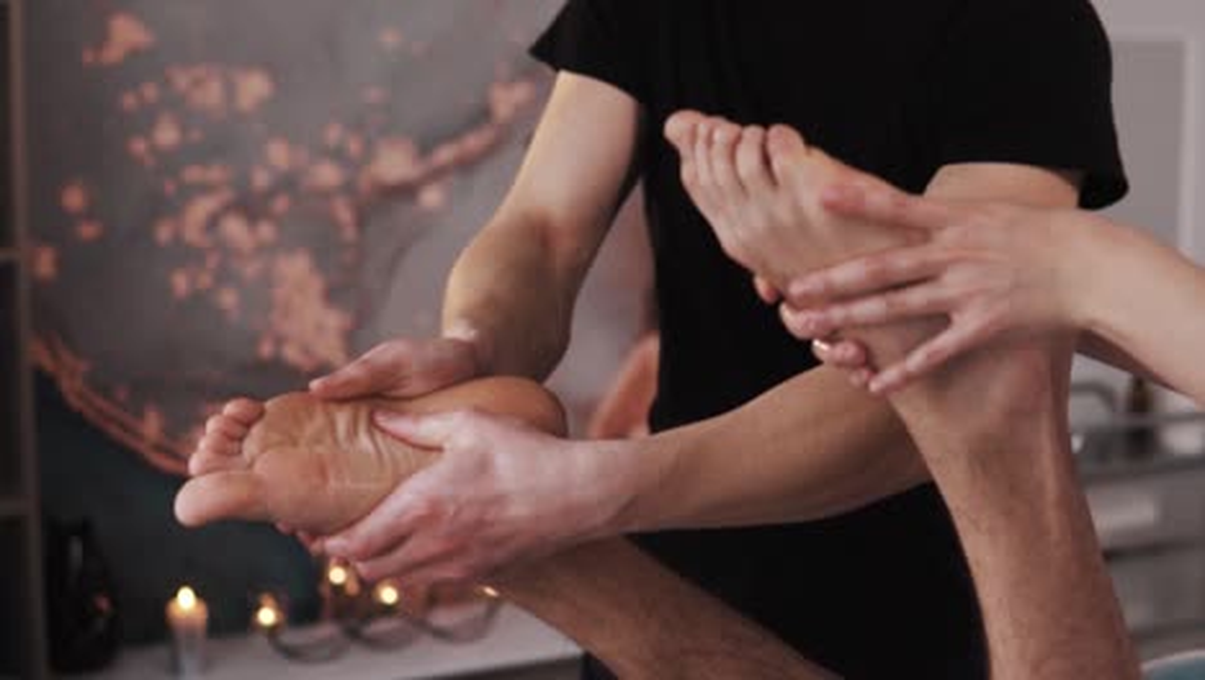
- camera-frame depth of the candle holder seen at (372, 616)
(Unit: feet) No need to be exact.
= 6
